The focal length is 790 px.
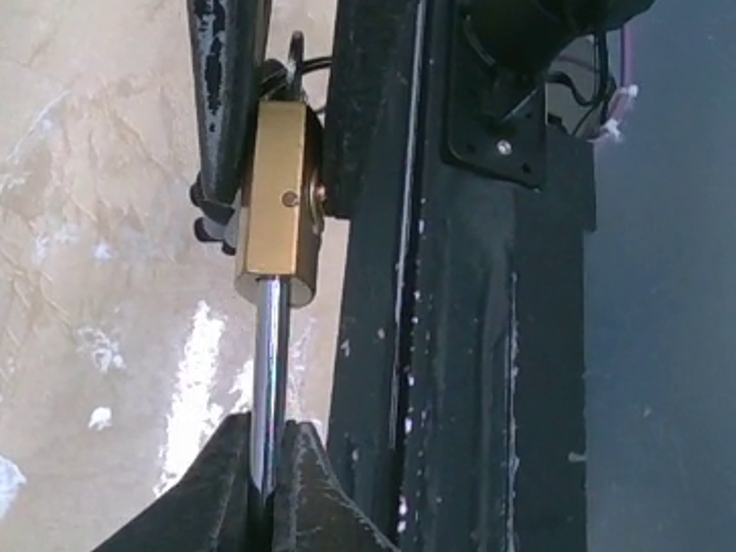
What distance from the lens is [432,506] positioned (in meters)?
0.390

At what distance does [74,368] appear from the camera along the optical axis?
0.334 meters

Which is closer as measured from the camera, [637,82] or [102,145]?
[102,145]

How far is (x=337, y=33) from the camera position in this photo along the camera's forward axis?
10.5 centimetres

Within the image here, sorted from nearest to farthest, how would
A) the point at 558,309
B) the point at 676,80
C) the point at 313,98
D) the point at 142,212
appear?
the point at 142,212, the point at 313,98, the point at 558,309, the point at 676,80

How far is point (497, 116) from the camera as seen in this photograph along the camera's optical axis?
19.08 inches

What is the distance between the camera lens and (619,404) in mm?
464

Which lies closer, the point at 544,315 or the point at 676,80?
the point at 544,315

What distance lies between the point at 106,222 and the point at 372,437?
0.166 meters

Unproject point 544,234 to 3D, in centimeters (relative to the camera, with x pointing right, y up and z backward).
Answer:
(10.5, 2.4, -48.4)

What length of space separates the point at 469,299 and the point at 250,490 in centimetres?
34.7

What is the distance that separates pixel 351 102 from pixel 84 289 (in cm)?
27.0

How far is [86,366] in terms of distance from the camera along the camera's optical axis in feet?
1.106

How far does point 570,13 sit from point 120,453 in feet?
1.066

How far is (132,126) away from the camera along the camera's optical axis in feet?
1.272

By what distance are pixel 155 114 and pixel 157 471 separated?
0.583 ft

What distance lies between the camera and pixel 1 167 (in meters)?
0.349

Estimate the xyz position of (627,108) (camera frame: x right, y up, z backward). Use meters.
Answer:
(0.178, 0.115, -0.561)

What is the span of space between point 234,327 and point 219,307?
12 millimetres

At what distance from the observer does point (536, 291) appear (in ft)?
1.525

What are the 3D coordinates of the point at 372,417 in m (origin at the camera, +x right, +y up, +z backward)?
(0.002, -0.071, -0.398)

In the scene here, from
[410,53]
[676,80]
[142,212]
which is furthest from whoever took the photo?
[676,80]

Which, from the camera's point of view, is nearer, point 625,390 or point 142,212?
point 142,212
